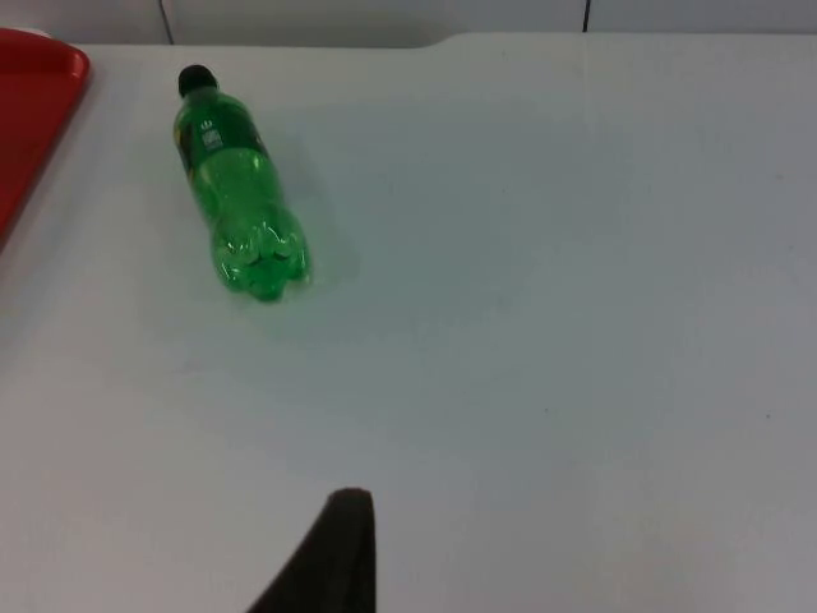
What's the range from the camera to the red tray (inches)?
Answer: approximately 27.7 in
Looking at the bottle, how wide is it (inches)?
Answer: approximately 2.2 in
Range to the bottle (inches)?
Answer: approximately 19.7 in
